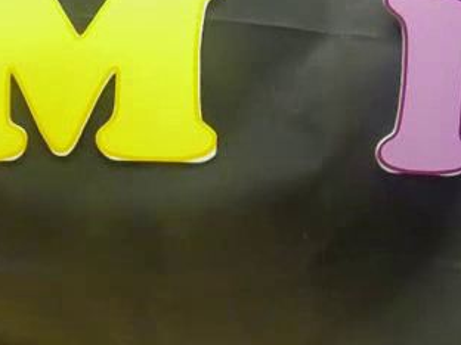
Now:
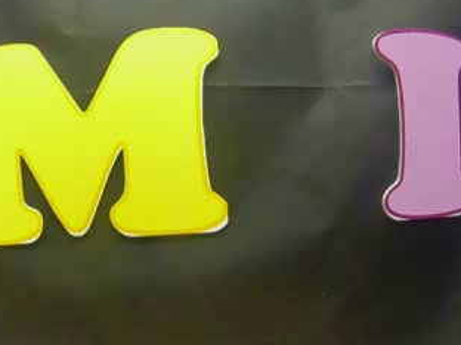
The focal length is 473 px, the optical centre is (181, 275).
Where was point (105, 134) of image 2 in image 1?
[100, 58]
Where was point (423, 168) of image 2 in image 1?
[420, 124]
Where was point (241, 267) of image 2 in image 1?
[224, 203]
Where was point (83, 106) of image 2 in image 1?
[80, 29]
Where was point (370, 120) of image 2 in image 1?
[371, 69]
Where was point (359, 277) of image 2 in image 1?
[343, 226]
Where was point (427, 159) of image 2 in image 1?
[426, 116]
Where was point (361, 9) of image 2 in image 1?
out of view
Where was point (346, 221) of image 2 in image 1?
[336, 167]
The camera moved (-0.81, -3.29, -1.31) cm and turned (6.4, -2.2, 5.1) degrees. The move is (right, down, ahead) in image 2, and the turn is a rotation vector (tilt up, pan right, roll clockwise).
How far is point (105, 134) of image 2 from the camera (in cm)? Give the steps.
Match in image 1: (100, 58)
Lens distortion: too large to triangulate
Estimated depth ≈ 57.7 cm
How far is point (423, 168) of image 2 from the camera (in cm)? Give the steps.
Match in image 1: (420, 124)
Lens distortion: too large to triangulate
Estimated depth ≈ 58.4 cm
